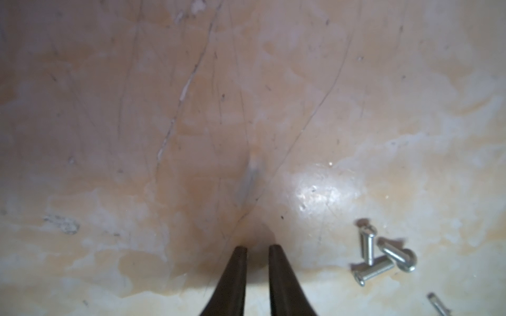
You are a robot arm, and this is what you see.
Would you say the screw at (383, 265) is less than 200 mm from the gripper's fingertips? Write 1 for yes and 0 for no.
1
